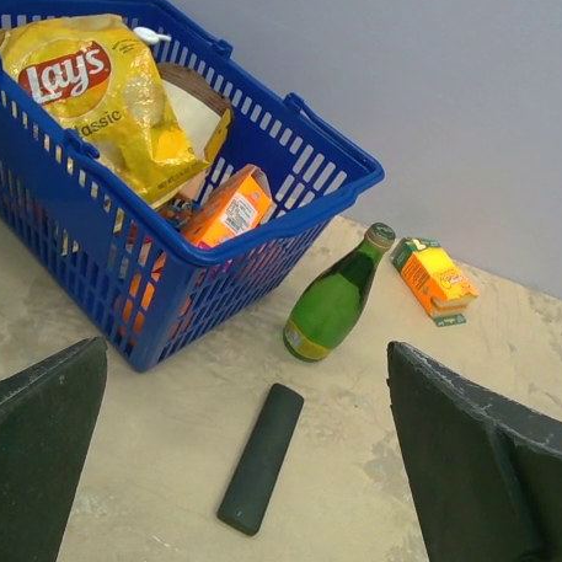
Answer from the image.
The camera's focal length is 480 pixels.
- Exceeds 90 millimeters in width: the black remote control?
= No
